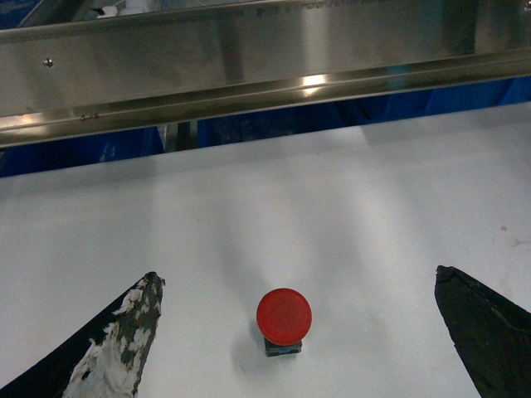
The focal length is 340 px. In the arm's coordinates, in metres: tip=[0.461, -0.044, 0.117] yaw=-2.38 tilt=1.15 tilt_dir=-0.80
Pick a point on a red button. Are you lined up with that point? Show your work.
Red button: at (284, 318)
Going straight down, the gripper lands at: (296, 380)
Gap right in the image: about -0.008 m
Gap up in the image: about 0.029 m
Image right, in the arm's axes = (cos(yaw), sin(yaw)) = (cos(-2.38), sin(-2.38)) = (-0.724, -0.690)
Image up, in the arm's axes = (-sin(yaw), cos(yaw)) = (0.690, -0.724)
Move = gap right * image right + gap up * image up = -0.008 * (-0.724, -0.690) + 0.029 * (0.690, -0.724) = (0.026, -0.015) m
New position = tip + move = (0.461, -0.044) + (0.026, -0.015) = (0.487, -0.059) m
Distance to move = sqrt(0.026^2 + (-0.015)^2) = 0.030 m
Lined up (within 0.02 m)? 0.030 >= 0.02, so no
